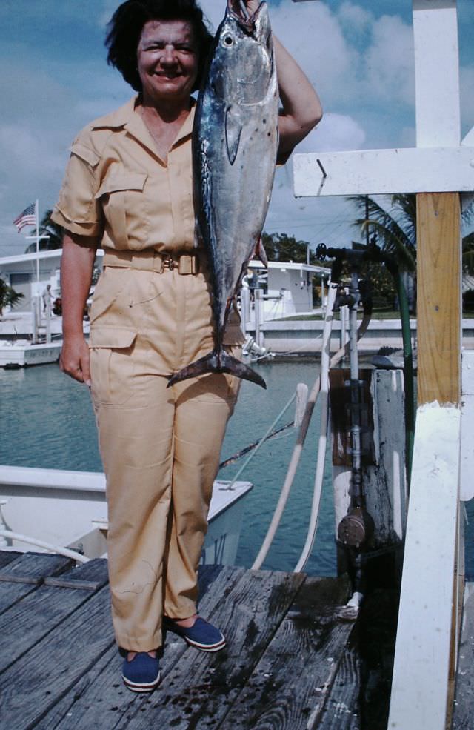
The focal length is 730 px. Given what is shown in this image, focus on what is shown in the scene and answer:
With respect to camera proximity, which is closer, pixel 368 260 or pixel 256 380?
pixel 256 380

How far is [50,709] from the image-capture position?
220cm

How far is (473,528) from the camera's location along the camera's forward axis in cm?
786

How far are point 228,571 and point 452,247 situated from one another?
191 centimetres

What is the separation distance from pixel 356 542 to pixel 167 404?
4.13 ft

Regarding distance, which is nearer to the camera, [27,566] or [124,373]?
[124,373]

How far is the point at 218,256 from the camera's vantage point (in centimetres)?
226

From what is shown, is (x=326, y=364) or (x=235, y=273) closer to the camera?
(x=235, y=273)

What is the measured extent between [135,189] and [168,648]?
1575 mm

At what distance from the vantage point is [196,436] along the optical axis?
2395mm

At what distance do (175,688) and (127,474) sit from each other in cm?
69

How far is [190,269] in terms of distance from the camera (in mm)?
2344

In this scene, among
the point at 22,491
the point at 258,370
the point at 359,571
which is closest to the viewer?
the point at 359,571

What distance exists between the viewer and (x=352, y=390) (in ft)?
10.5

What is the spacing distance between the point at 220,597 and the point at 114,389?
113 centimetres

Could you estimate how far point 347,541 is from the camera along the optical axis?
316 centimetres

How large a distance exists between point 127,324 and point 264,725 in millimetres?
1259

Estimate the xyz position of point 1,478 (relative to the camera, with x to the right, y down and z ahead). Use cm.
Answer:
(-177, 85, 546)

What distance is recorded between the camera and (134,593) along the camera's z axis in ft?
7.77

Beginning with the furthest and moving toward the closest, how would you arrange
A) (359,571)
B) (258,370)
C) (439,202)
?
(258,370), (359,571), (439,202)

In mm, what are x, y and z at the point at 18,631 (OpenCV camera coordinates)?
(-824, 1001, 2746)

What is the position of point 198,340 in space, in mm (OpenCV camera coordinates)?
(-124, -79, 2367)

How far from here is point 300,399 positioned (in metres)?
3.85
